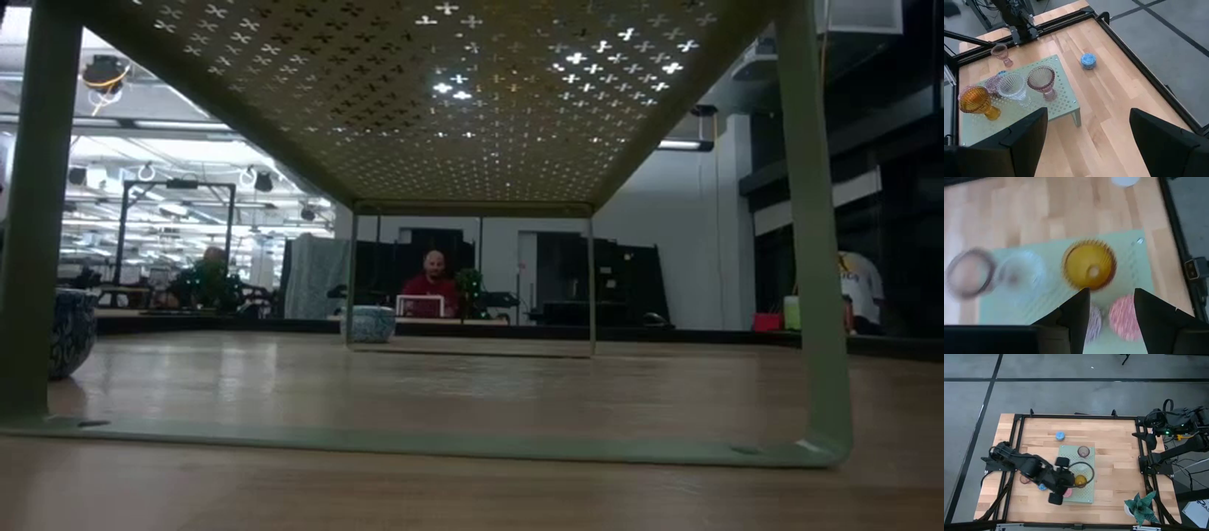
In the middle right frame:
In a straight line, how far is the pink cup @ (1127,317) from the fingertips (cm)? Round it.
13
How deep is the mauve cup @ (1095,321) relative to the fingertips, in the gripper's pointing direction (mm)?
91
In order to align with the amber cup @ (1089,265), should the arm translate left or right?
left
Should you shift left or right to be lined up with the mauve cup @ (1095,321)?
left
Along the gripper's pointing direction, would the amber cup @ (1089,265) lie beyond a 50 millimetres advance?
yes
